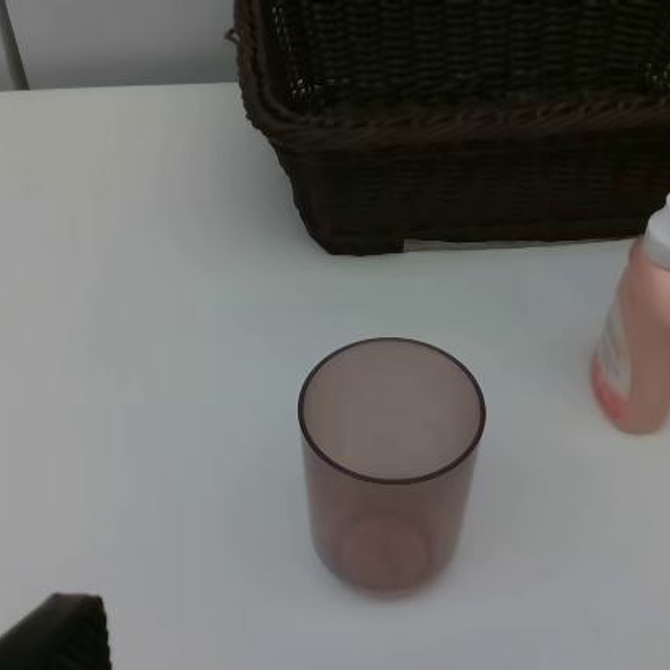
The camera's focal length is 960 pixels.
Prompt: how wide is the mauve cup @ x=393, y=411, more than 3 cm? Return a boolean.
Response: True

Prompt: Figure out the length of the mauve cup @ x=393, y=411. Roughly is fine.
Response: About 11 cm.

